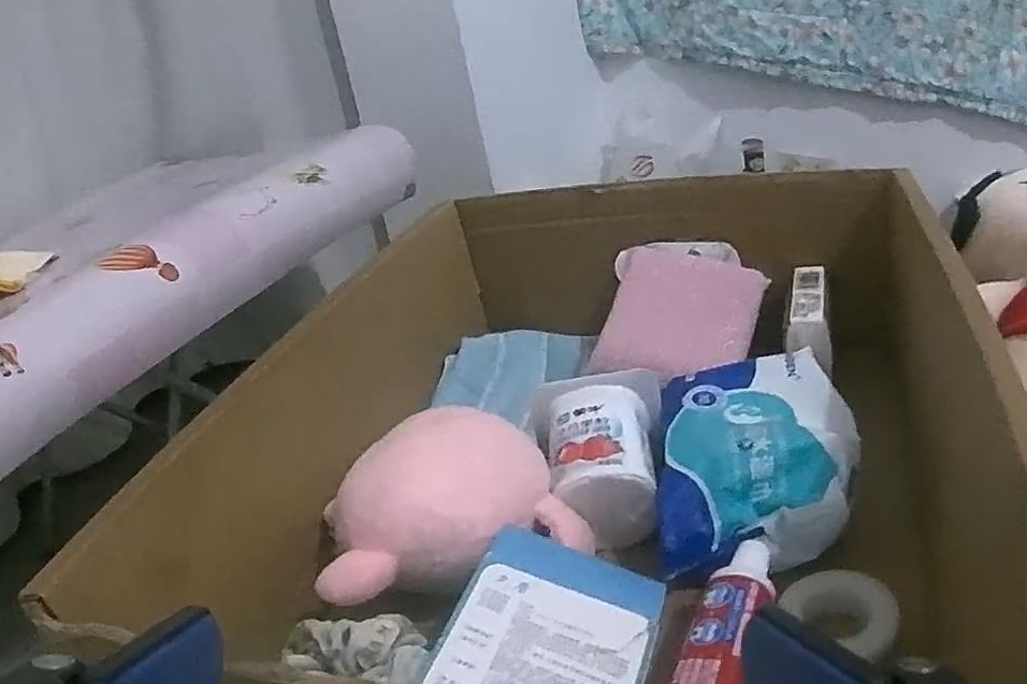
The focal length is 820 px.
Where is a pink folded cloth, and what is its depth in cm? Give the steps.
Location: (679, 306)
Endpoints: (613, 308), (753, 335)
Span in the image = sqrt((753 - 613)^2 + (335 - 308)^2) = 143 px
Actual span ≈ 7.6 cm
Depth = focal length * actual span / span in the image = 820 * 7.6 / 143 = 43.6 cm
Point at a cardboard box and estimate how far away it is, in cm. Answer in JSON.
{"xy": [958, 383], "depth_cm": 24.7}
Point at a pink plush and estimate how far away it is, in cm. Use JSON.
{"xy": [444, 494], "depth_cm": 30.9}
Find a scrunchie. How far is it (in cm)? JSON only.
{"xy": [352, 646], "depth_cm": 28.3}
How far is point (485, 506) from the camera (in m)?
0.309
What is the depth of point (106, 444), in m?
1.333
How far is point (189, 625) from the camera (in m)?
0.123
